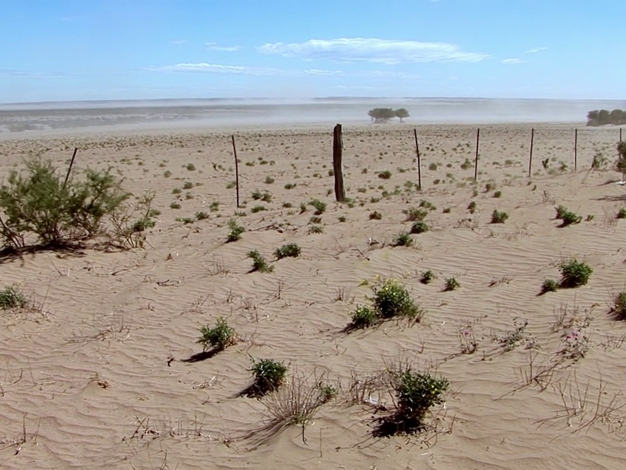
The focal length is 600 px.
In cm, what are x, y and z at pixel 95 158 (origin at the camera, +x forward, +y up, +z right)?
(3218, 400, -1142)

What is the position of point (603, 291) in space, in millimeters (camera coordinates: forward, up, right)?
(7499, -719, 3702)

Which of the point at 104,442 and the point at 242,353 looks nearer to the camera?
the point at 104,442

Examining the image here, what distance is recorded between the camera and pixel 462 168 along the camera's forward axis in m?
26.0

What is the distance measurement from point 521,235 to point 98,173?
27.8ft

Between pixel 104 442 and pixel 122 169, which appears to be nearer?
pixel 104 442

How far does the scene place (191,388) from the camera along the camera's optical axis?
577 cm

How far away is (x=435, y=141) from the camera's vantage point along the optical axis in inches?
1657

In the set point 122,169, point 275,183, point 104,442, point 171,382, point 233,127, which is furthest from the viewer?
point 233,127

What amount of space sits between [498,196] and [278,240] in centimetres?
703

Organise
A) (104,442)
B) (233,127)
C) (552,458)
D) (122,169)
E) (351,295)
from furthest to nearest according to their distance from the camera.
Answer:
1. (233,127)
2. (122,169)
3. (351,295)
4. (104,442)
5. (552,458)

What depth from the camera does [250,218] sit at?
49.2 feet

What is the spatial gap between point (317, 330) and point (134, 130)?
6000 centimetres

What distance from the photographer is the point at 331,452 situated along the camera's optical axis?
436 cm

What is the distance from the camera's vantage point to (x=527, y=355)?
5.61m

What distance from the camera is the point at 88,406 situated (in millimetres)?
5475

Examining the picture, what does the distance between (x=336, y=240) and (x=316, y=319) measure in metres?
4.41

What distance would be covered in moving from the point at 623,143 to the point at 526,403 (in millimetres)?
19300

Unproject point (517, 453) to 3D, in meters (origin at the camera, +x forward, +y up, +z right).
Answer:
(4.11, -1.52, 1.42)

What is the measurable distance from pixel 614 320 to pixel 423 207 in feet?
29.0

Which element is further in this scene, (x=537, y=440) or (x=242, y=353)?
(x=242, y=353)

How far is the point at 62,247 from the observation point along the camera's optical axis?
38.5ft

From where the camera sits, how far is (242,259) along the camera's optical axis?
35.5 ft
